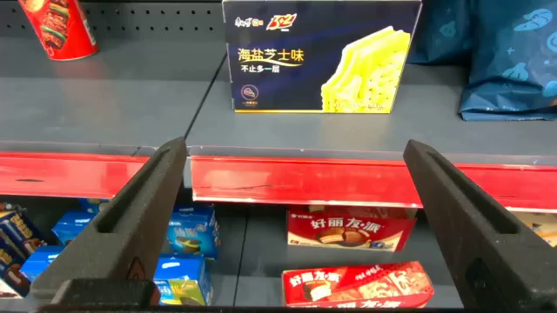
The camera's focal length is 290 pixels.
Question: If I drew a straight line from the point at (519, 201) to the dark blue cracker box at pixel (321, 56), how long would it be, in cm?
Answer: around 21.8 cm

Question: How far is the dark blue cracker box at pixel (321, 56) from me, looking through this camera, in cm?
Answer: around 26.2 cm

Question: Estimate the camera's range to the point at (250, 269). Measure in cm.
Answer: around 60.0 cm

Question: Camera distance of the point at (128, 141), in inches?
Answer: around 10.4 in

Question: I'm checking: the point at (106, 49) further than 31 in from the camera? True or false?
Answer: false

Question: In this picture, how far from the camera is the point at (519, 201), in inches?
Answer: around 9.8 in

